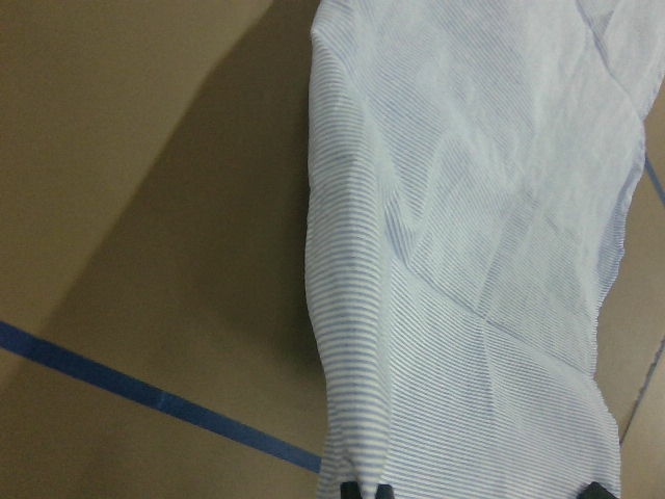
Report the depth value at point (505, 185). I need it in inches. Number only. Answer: 13.7
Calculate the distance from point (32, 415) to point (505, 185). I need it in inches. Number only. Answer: 12.3
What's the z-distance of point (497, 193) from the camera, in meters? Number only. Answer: 0.342
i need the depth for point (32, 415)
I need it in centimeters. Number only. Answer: 20.8
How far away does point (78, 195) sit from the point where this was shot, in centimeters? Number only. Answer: 21.1
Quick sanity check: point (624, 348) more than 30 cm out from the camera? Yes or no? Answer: Yes.
